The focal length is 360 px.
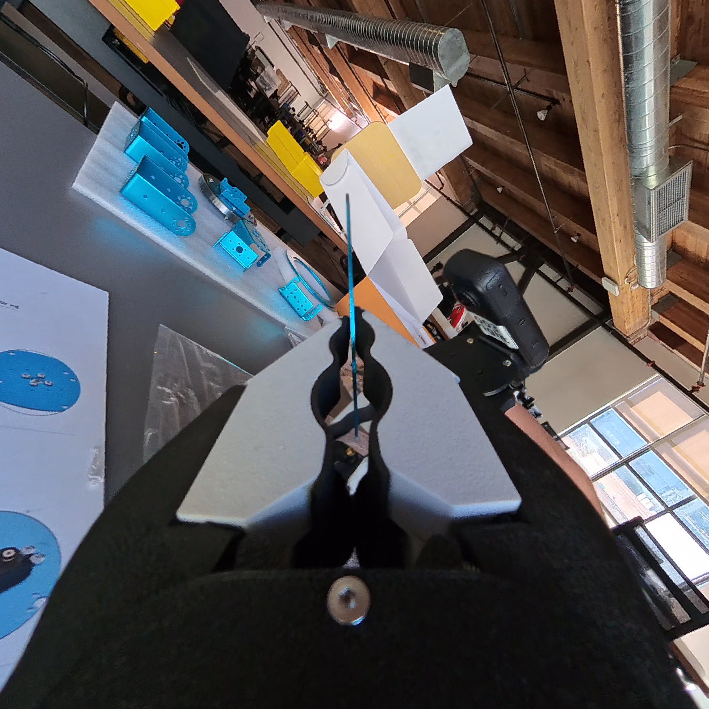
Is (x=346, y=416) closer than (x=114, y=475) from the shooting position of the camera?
No

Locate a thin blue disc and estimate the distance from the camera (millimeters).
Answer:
(349, 274), 155 millimeters

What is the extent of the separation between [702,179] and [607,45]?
1.785 m

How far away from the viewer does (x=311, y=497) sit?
0.227 ft

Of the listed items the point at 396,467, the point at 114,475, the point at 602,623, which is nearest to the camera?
the point at 602,623

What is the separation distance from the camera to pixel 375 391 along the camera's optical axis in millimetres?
109

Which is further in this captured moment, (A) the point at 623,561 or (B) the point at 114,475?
(B) the point at 114,475

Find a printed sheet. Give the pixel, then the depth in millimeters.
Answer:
[11,385], 156 millimeters

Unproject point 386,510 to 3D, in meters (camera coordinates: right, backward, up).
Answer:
(0.007, -0.076, -0.033)

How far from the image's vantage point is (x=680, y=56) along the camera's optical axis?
2726 millimetres

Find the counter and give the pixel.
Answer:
(21,162)

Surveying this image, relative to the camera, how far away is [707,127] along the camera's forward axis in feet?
8.573

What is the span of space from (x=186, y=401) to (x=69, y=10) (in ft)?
3.864

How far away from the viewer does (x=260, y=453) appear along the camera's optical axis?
0.076m

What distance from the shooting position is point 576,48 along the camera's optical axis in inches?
101.09

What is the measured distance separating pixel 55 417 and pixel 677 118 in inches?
158.58

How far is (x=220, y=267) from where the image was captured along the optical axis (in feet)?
1.267

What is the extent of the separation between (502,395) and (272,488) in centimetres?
21.8

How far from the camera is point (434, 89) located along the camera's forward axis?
428.8 centimetres

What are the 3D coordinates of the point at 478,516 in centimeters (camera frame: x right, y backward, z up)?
(2.2, -6.5, -2.9)
